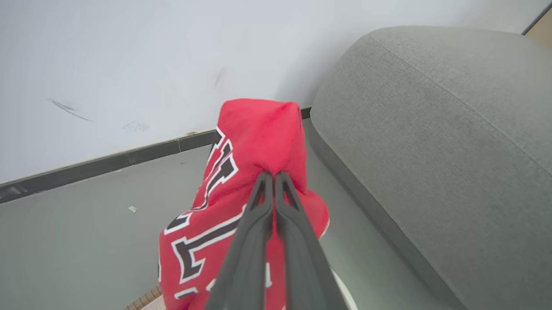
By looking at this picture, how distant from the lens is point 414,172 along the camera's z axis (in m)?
0.350

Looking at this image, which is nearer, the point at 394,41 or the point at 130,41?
the point at 130,41

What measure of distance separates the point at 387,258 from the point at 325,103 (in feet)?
1.227

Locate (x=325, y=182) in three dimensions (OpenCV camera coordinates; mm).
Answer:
(131, 71, 568)

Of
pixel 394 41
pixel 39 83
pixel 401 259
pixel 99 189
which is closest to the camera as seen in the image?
pixel 39 83

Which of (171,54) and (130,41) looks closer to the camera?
(130,41)

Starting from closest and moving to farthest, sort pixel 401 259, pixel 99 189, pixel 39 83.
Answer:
pixel 39 83, pixel 99 189, pixel 401 259

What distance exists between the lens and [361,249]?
48.1 cm

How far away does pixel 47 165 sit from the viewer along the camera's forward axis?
1.296 ft

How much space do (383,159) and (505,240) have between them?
0.194m

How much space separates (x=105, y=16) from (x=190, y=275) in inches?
13.64

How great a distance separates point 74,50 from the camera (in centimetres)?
28.0

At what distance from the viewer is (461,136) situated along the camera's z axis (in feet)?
0.960

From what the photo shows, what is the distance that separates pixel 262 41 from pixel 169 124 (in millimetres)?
265

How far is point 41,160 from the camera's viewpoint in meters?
0.381

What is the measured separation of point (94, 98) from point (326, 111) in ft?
1.423

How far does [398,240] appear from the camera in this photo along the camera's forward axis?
0.441 m

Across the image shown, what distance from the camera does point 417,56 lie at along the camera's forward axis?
0.337 meters

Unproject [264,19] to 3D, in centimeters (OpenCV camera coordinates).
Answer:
(-2.0, -24.9, 38.4)

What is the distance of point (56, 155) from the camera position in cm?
38.9

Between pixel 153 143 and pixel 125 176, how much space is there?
9.0 cm

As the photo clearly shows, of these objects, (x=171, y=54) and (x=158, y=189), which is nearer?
(x=171, y=54)

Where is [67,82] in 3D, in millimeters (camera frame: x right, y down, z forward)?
(-313, -109, 306)
